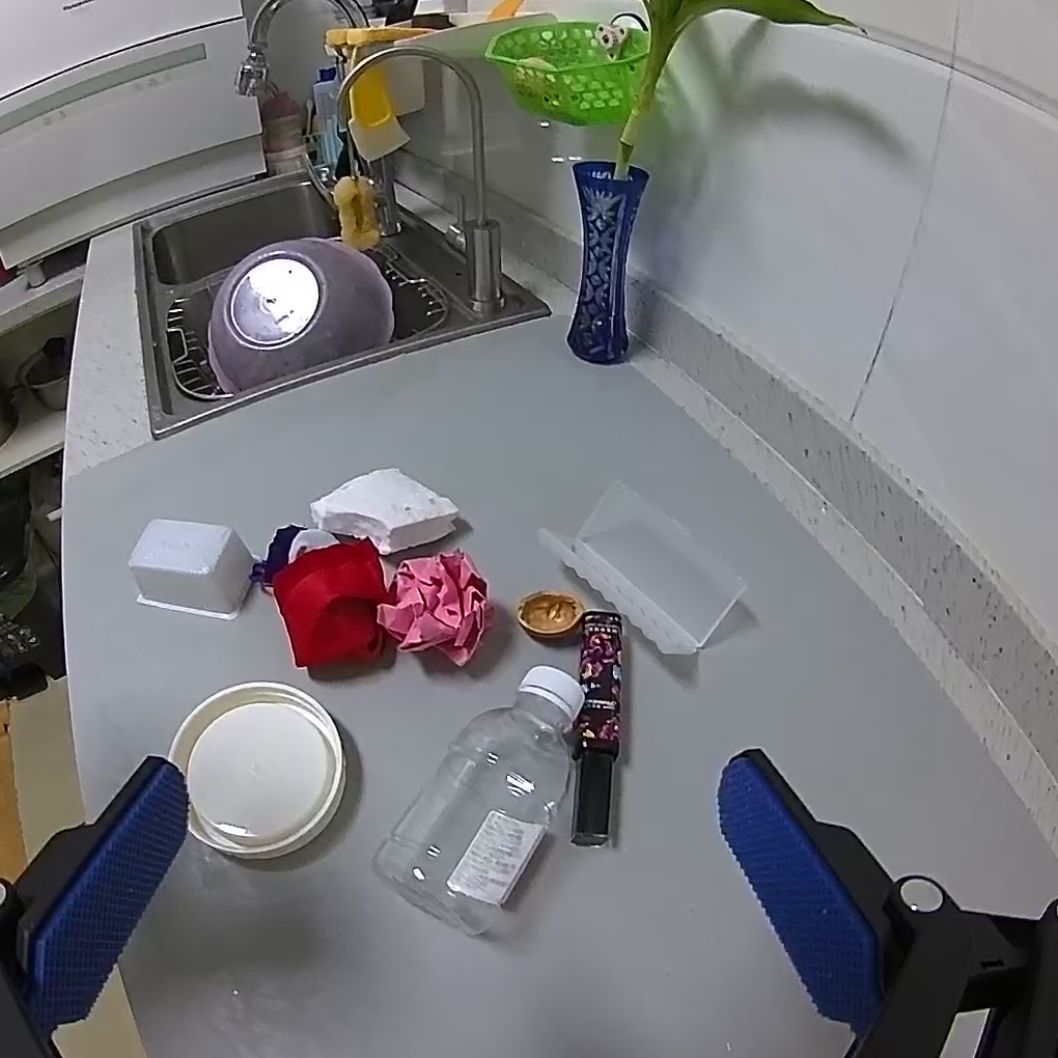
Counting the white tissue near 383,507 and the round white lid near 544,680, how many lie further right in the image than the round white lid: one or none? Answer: none
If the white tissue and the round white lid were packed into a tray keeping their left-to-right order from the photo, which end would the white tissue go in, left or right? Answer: left
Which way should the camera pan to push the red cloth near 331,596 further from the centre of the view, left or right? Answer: right
